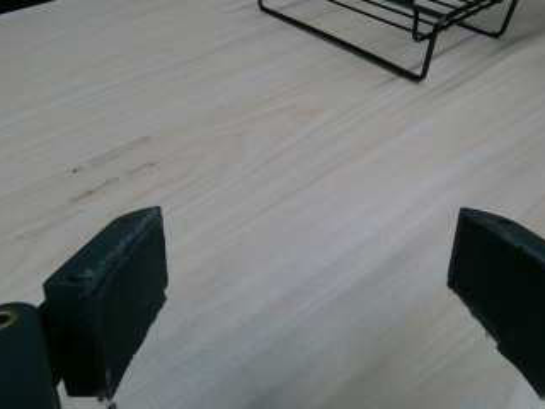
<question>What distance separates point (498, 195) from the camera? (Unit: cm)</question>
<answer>About 19.8 cm</answer>
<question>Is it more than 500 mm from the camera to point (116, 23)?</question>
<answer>No</answer>
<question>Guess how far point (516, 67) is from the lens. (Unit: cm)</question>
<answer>About 28.0 cm</answer>
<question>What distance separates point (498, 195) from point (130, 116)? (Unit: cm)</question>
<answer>About 24.1 cm</answer>
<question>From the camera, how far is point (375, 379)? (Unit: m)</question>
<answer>About 0.142 m</answer>
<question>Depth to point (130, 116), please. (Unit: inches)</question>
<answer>About 10.4 in</answer>
